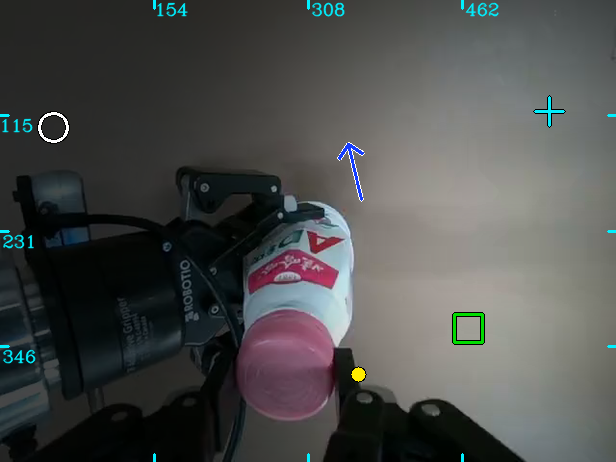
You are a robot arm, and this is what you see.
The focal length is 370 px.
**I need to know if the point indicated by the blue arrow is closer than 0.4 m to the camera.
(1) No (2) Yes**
(2)

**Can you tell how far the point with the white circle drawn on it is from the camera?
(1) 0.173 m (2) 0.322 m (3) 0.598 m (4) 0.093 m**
(2)

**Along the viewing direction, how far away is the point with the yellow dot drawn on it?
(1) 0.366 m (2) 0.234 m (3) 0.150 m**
(1)

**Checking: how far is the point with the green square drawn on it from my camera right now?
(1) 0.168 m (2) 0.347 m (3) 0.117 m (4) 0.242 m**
(2)

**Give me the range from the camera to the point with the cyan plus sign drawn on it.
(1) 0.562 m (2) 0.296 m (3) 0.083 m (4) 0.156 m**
(2)

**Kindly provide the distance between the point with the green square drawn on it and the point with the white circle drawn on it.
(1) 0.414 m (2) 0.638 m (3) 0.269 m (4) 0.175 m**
(1)

